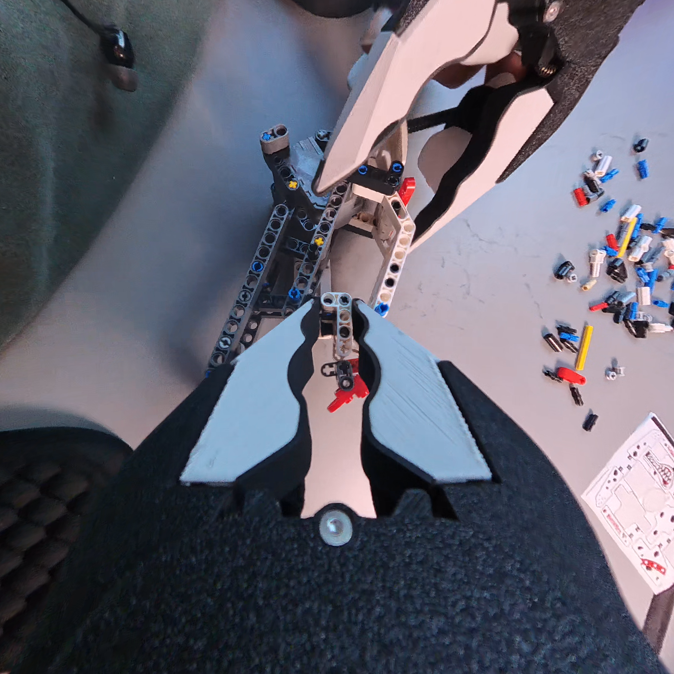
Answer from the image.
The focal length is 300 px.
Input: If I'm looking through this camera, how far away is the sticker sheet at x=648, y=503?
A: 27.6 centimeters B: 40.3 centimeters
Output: A
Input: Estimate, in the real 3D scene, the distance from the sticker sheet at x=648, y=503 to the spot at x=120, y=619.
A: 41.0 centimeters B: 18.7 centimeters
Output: A
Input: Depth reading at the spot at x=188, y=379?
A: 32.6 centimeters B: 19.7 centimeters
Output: B
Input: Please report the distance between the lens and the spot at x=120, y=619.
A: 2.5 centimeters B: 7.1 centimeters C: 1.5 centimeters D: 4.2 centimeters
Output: D
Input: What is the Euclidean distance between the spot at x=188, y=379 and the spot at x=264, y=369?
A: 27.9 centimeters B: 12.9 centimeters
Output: B
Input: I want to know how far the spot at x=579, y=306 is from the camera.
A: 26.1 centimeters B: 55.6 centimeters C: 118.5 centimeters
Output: A
